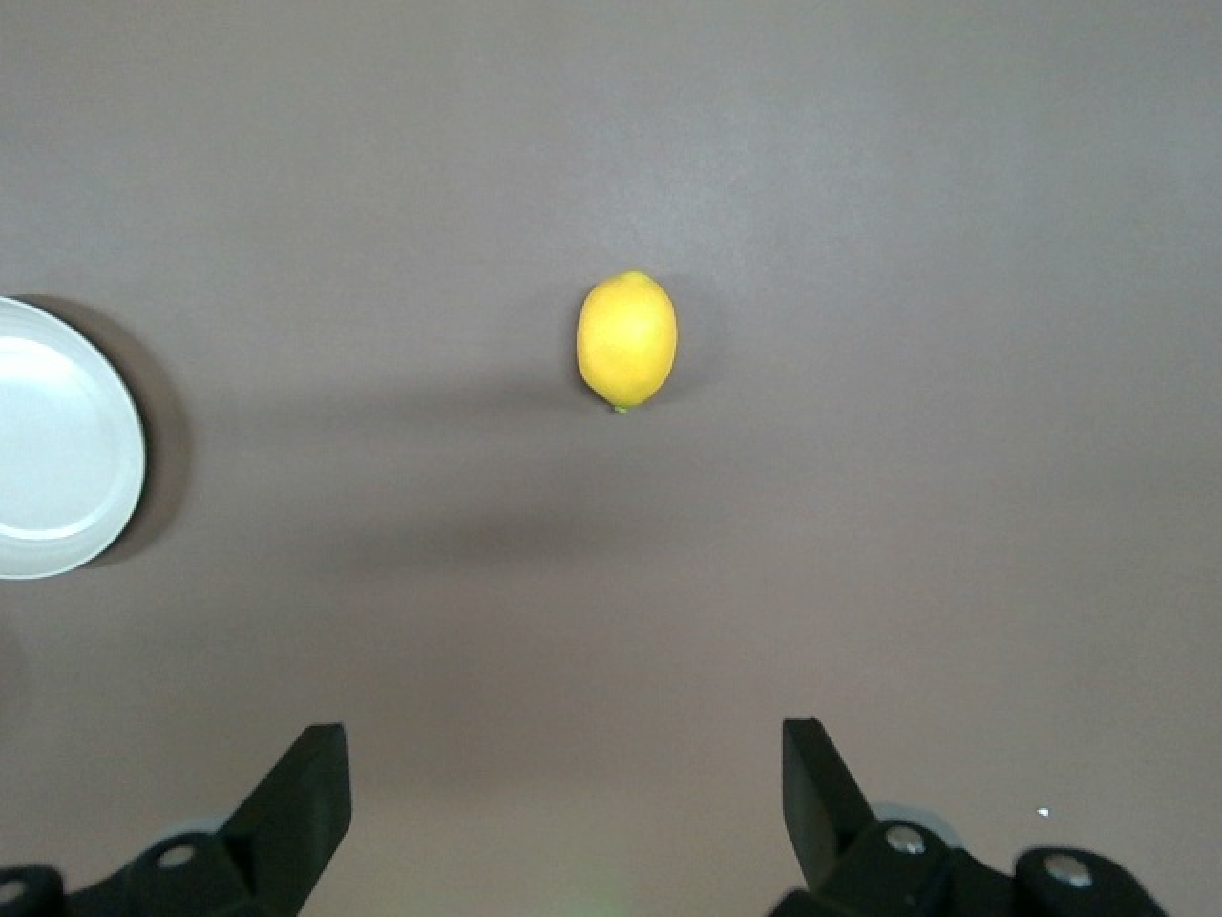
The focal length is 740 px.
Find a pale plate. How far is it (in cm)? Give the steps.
Pixel: (69, 419)
Opposite edges: (72, 329), (72, 568)
Size in pixels = 568 − 329 = 239 px
True size ≈ 16.6 cm
Depth = focal length × true size ÷ size in pixels = 740 × 16.6 ÷ 239 = 51.4 cm
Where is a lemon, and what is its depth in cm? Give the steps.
Pixel: (625, 325)
Opposite edges: (627, 272), (627, 407)
Size in pixels = 407 − 272 = 135 px
True size ≈ 8.7 cm
Depth = focal length × true size ÷ size in pixels = 740 × 8.7 ÷ 135 = 47.7 cm
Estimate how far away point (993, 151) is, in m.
0.482
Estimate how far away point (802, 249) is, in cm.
49.8
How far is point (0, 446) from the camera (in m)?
0.505
